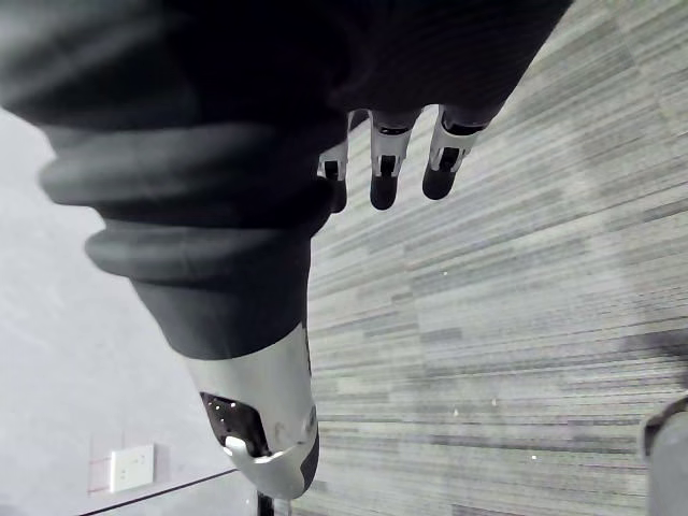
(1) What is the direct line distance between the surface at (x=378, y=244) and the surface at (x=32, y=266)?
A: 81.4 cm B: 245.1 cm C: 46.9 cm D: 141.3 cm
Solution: A: 81.4 cm
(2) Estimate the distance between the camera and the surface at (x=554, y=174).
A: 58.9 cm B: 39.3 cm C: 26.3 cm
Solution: A: 58.9 cm
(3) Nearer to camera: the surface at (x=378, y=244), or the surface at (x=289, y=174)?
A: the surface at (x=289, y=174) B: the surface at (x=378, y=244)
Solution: A: the surface at (x=289, y=174)
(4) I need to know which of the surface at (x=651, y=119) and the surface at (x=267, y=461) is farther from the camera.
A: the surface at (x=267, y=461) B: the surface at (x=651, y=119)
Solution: B: the surface at (x=651, y=119)
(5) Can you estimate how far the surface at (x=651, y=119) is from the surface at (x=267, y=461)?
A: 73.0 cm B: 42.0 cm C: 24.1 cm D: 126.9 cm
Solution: A: 73.0 cm
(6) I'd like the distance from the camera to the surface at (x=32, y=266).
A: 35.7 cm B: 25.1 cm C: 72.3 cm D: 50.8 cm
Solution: C: 72.3 cm
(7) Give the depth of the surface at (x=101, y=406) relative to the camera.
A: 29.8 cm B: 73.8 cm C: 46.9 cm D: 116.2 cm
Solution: B: 73.8 cm
